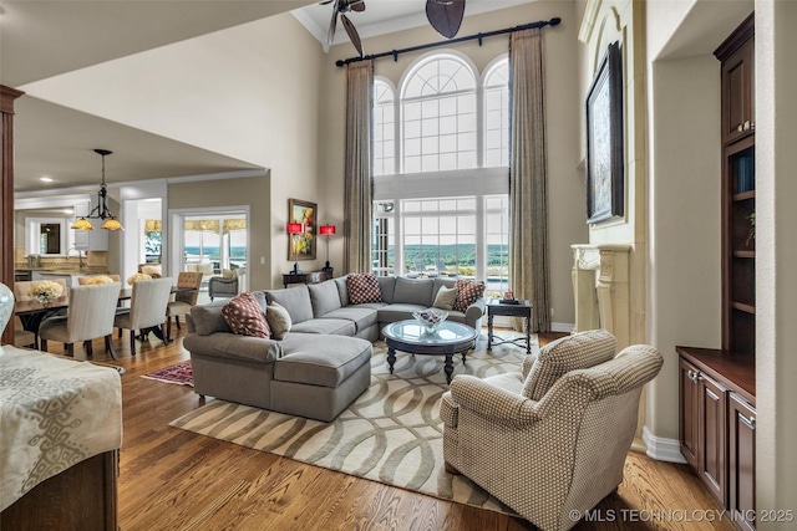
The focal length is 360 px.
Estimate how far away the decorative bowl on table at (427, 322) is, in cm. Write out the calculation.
Edge pixels: (413, 316), (447, 316)
Real span: about 35.8 cm
Span in the image = 447 - 413 = 34 px
Distance from the camera = focal length * real span / span in the image = 360 * 35.8 / 34 = 379.1 cm
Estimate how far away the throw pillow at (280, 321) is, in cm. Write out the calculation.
Edge pixels: (272, 302), (283, 338)
Real span: about 33.9 cm
Span in the image = sqrt((283 - 272)^2 + (338 - 302)^2) = 38 px
Distance from the camera = focal length * real span / span in the image = 360 * 33.9 / 38 = 321.2 cm
